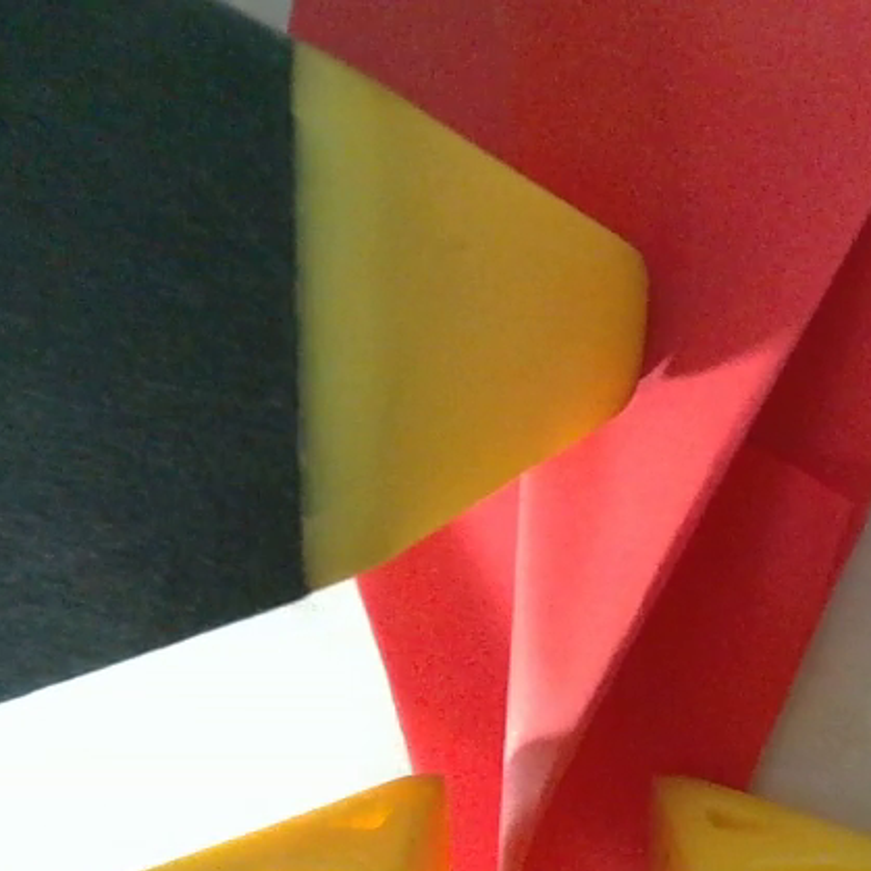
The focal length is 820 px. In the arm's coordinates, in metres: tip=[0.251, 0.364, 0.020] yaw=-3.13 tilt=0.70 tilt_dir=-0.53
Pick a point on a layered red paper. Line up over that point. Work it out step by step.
Layered red paper: pixel (805, 161)
Where the gripper would land: (581, 795)
Gap right in the image ≈ 0.026 m
Gap up in the image ≈ 0.069 m
Image right, in the arm's axes = (cos(yaw), sin(yaw)) = (cos(-3.13), sin(-3.13)) = (-1.000, -0.012)
Image up, in the arm's axes = (-sin(yaw), cos(yaw)) = (0.012, -1.000)
Move = gap right · image right + gap up · image up = 0.026 · (-1.000, -0.012) + 0.069 · (0.012, -1.000) = (-0.025, -0.069) m
Target = tip + move = (0.251, 0.364) + (-0.025, -0.069) = (0.226, 0.295) m
Length of the move = √((-0.025)² + (-0.069)²) = 0.073 m
Lined up before the move (within 0.02 m)? 0.073 ≥ 0.02, so no
